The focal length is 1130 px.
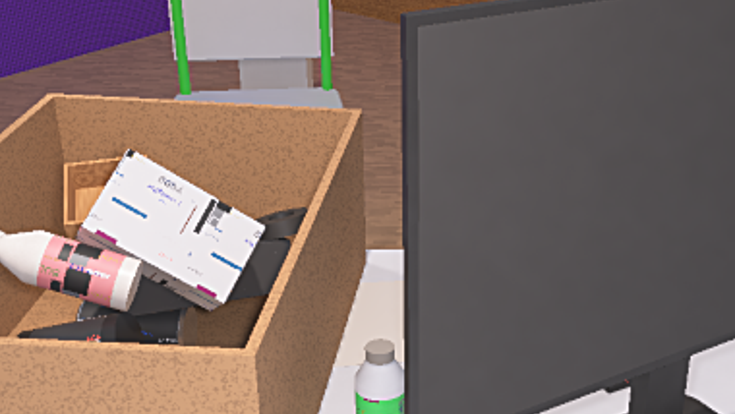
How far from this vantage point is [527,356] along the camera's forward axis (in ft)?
3.199

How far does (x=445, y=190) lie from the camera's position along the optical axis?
86.5cm

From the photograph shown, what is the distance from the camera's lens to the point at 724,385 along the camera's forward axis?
1.273 m

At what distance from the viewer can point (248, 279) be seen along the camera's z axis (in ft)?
4.406

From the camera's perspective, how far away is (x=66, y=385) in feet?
3.240

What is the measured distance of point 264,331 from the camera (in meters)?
0.985

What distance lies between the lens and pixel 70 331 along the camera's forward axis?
1193 mm

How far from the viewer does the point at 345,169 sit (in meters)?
1.374
